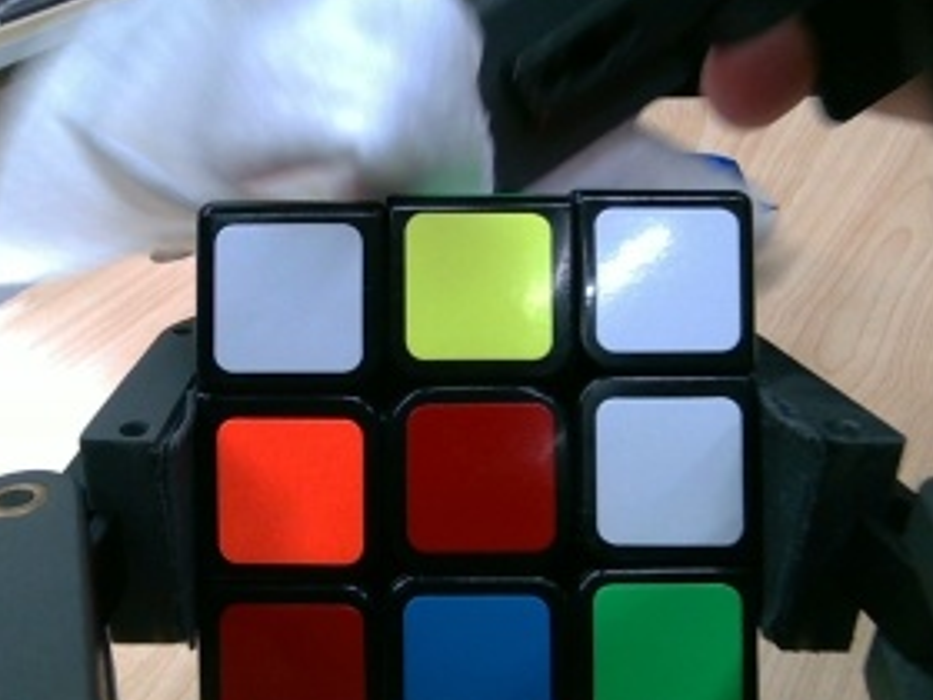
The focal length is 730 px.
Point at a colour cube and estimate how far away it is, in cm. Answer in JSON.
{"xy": [478, 465], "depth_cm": 8.0}
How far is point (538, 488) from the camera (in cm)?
8.0
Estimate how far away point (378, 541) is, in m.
0.080
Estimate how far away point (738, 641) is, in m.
0.078
